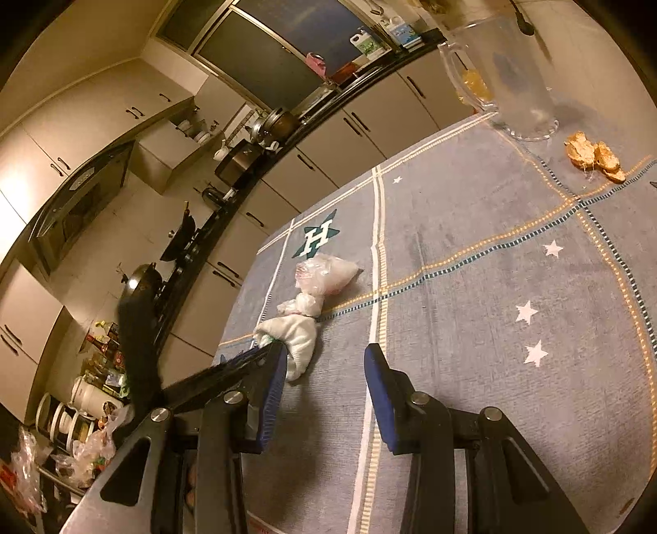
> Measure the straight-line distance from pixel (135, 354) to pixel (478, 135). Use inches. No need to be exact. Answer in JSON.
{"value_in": 17}
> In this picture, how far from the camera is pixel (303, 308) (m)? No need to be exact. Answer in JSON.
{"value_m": 0.25}
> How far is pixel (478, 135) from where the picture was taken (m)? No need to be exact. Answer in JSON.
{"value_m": 0.25}
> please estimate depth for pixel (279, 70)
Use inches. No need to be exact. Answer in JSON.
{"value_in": 54}
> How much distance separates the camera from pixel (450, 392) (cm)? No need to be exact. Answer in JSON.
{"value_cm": 14}
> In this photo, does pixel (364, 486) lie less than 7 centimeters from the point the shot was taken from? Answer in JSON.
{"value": false}
